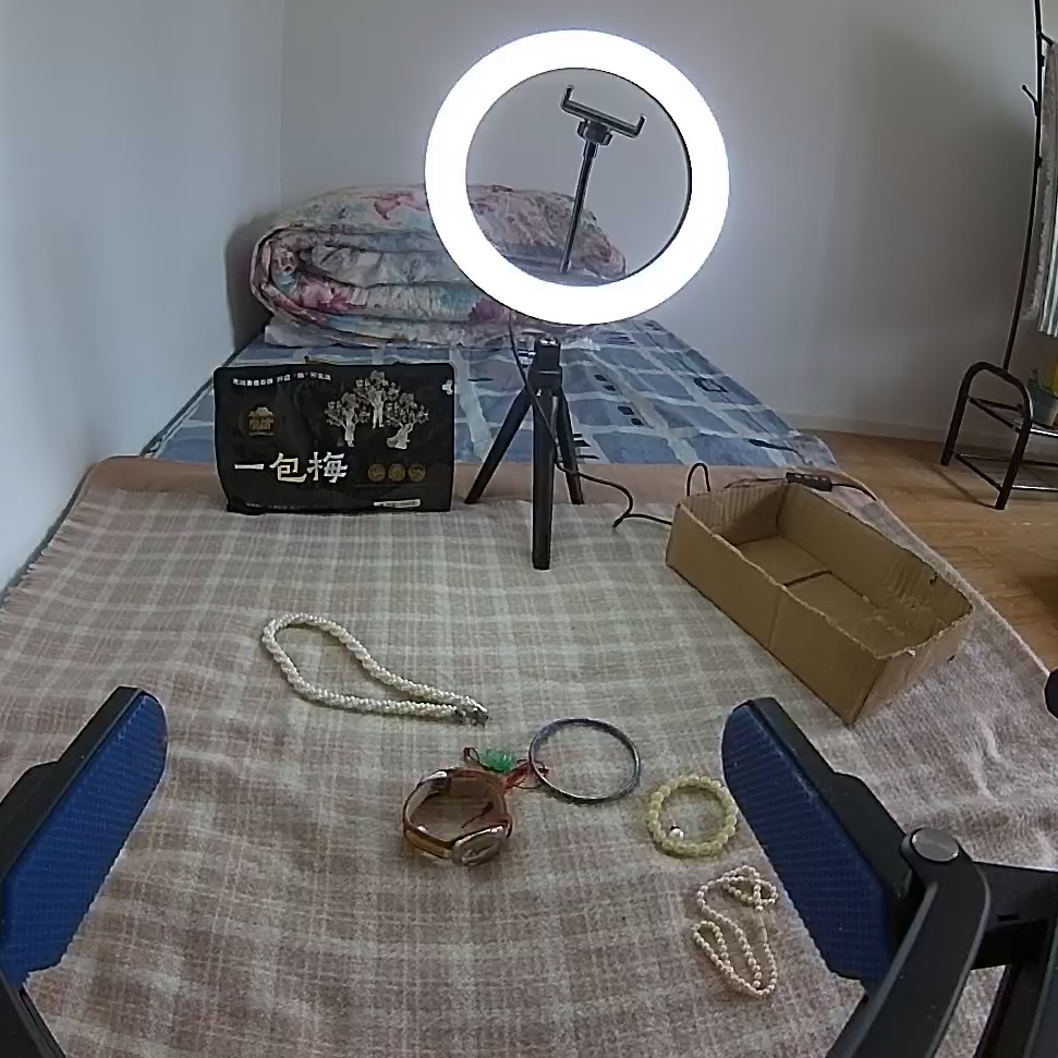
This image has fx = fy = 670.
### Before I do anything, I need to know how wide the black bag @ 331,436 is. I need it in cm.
roughly 14.7 centimeters

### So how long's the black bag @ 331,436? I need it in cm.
roughly 23.7 centimeters

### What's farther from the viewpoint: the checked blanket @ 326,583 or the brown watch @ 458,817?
the checked blanket

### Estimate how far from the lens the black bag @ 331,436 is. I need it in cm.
roughly 64.3 centimeters

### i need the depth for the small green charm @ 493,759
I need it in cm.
roughly 39.3 centimeters

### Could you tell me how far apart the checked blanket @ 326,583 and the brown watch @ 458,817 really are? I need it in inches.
roughly 10.1 inches

